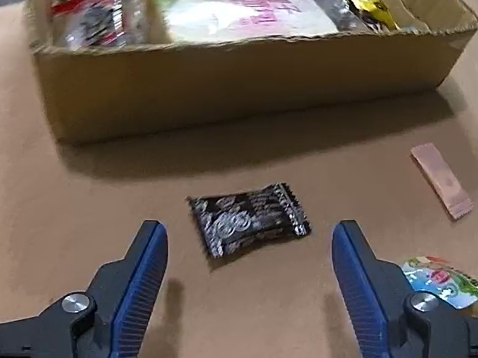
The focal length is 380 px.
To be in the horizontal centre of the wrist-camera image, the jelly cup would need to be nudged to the left.
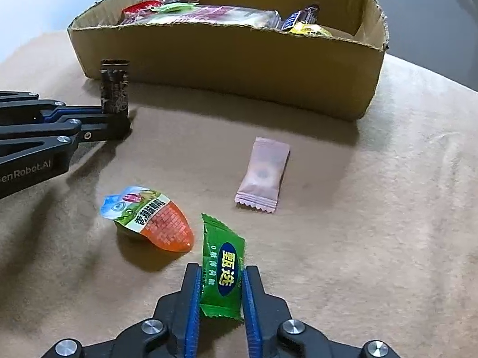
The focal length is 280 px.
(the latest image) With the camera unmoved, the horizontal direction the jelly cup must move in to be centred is right.
